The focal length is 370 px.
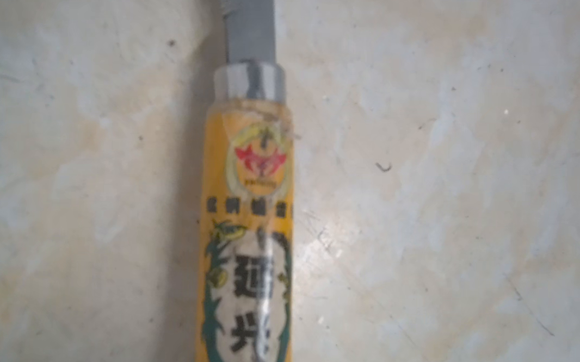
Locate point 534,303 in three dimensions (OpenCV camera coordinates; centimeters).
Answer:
(8.7, 4.2, 14.6)

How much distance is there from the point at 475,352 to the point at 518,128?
0.073 meters

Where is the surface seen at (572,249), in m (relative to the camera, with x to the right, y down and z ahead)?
(0.104, 0.025, 0.155)

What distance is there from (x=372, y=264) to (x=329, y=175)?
0.095 feet

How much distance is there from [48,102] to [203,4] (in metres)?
0.042

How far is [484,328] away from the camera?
134 millimetres

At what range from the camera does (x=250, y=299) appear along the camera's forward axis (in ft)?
0.231

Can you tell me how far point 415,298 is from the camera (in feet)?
0.393

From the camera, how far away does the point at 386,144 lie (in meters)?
0.115

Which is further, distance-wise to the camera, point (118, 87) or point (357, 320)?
point (357, 320)

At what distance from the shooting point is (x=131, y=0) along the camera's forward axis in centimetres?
8.1

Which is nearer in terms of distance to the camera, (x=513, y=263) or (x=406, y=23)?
(x=406, y=23)

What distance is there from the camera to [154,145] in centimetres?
8.3

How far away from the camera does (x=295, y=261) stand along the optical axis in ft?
0.329

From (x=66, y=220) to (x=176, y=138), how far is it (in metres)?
0.031

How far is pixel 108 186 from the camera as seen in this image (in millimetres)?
78
